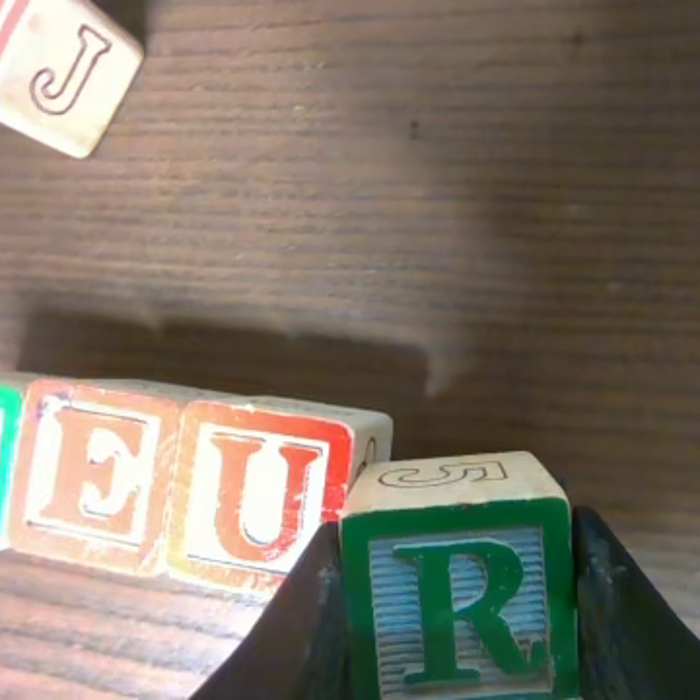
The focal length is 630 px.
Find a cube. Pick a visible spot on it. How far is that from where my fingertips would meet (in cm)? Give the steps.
Where the fingertips would meet: pixel (441, 579), depth ≈ 9.5 cm
Cube: pixel (455, 522), depth ≈ 8.2 cm
Forward = object depth − fingertip depth = 8.2 − 9.5 = -1.3 cm
Right of the fingertips ≈ 0.2 cm
Down from the fingertips ≈ -1.2 cm
Straight-line distance = √(forward² + right² + down²) = √((-1.3)² + 0.2² + (-1.2)²) = 1.8 cm
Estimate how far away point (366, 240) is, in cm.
13.4
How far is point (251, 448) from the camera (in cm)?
10.4
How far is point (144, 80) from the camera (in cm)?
14.3
